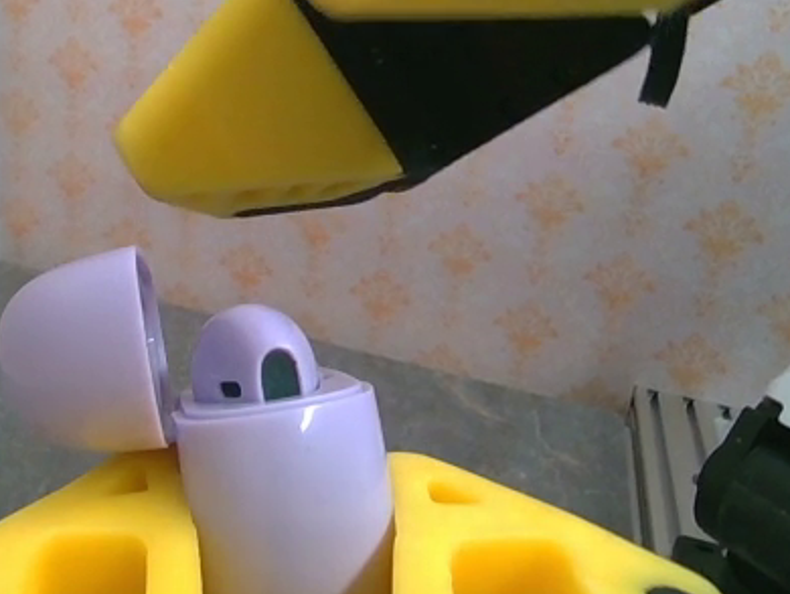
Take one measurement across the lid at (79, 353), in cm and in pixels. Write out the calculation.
True size ≈ 1.8 cm
Opposite edges: (65, 266), (96, 451)
Size in the image = √((96 - 65)² + (451 - 266)²) = 188 px
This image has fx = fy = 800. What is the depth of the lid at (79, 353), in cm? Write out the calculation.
Depth = focal length × true size / size in the image = 800 × 1.8 / 188 = 7.7 cm
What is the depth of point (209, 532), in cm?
7.0
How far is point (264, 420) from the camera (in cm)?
6.8
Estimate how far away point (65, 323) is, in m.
0.075
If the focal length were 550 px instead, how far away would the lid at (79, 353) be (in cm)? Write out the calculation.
Depth = focal length × true size / size in the image = 550 × 1.8 / 188 = 5.3 cm
